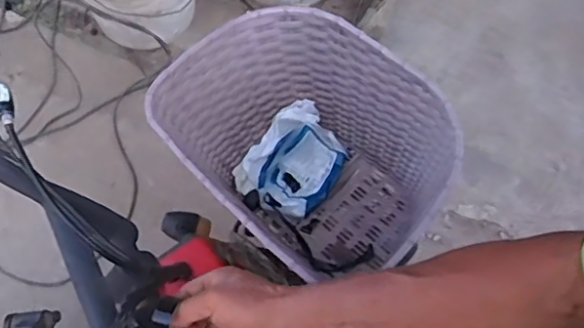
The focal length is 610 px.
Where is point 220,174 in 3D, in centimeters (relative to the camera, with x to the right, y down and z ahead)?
(-10.5, 1.5, 89.0)

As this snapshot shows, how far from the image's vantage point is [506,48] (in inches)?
58.74

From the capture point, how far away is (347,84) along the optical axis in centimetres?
82.2

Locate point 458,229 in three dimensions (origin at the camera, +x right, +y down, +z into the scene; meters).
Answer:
(0.415, 0.164, 1.517)

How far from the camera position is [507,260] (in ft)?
1.529

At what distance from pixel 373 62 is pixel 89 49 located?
3.294 feet

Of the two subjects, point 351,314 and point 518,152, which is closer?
point 351,314

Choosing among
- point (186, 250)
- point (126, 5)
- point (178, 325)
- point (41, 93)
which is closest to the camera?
point (178, 325)

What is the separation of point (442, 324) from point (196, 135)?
45.1 centimetres

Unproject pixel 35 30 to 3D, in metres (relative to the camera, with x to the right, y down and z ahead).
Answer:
(-0.629, -0.327, 1.493)

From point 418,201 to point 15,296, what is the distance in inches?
39.01

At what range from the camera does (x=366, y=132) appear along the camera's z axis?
0.870m

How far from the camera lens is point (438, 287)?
1.582ft

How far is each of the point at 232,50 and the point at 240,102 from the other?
104 mm

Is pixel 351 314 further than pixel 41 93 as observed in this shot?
No

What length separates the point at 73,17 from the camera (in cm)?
155.8

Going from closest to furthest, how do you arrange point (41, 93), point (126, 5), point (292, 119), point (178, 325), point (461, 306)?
1. point (461, 306)
2. point (178, 325)
3. point (292, 119)
4. point (126, 5)
5. point (41, 93)

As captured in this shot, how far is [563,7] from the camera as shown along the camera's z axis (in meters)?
1.518

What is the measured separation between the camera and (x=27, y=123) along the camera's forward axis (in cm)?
146.3

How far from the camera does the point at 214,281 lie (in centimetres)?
54.2

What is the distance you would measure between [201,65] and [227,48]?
0.136 feet

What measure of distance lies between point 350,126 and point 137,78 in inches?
30.63

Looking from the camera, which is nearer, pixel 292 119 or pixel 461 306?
pixel 461 306
